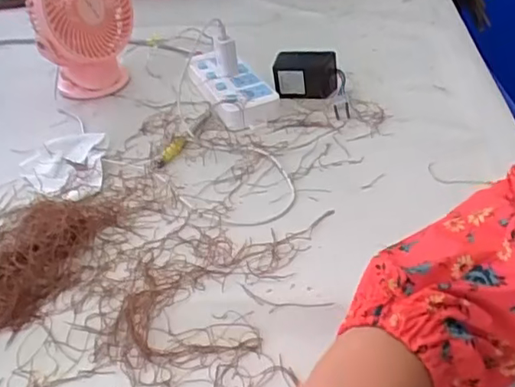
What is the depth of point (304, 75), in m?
0.70
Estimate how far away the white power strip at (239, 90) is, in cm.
75.1
